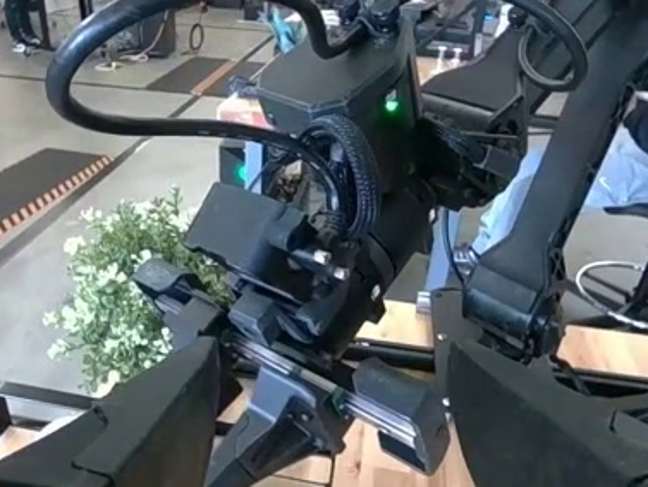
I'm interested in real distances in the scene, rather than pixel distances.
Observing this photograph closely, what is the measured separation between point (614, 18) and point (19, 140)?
373.9cm

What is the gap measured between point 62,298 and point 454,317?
1.804 meters

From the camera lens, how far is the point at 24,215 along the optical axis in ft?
8.473

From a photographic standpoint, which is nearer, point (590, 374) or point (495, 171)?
point (495, 171)

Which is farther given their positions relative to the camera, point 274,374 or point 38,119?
point 38,119

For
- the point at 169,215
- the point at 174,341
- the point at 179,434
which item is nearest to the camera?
the point at 179,434

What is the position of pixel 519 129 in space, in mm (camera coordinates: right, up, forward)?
(103, 60, 303)

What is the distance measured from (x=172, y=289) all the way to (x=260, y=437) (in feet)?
0.301

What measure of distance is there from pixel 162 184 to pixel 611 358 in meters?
2.678

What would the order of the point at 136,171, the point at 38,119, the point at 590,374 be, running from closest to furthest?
the point at 590,374 → the point at 136,171 → the point at 38,119

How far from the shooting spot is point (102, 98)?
3.995 m

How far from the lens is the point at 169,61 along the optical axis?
5085mm

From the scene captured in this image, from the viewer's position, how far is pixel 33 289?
207.8cm

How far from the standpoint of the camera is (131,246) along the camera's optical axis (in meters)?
0.421

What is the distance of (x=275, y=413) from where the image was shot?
27.5cm

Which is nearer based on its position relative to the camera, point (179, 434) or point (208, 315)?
point (179, 434)

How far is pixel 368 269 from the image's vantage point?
0.929 ft

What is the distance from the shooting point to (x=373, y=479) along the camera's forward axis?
0.489 m

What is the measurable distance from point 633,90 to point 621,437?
14.17 inches

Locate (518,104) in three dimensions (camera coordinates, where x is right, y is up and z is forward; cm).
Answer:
(10.4, 7.5, 30.9)

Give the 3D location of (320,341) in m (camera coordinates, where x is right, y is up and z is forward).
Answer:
(-0.002, -0.049, 0.277)

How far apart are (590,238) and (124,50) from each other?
171.03 inches

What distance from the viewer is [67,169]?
10.153ft
